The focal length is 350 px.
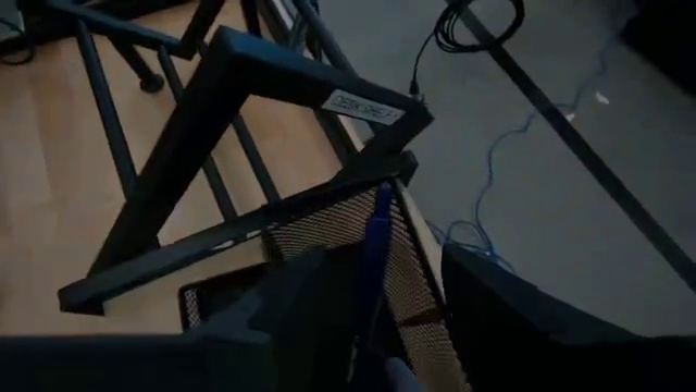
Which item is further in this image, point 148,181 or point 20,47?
point 20,47

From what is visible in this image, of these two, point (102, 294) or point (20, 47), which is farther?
point (20, 47)

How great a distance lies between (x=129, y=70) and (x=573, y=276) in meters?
1.246

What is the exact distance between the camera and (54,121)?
0.425 m

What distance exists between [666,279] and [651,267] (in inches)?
1.98

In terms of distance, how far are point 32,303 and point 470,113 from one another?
129.9 centimetres

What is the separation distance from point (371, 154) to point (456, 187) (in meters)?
1.008

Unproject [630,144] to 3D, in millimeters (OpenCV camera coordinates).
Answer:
(1028, -196, 1287)

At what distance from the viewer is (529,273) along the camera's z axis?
1095 mm

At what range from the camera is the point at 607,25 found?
4.973ft

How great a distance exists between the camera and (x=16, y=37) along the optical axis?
44.7 cm

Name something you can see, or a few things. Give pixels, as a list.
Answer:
- blue pen (375, 256)

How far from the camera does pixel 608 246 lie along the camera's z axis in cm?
113.5

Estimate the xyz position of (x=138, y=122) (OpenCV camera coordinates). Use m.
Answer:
(-0.264, -0.093, 0.432)

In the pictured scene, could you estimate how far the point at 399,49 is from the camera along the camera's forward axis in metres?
1.418

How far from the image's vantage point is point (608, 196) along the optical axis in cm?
120.3

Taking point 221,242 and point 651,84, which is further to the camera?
point 651,84

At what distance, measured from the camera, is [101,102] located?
293 mm
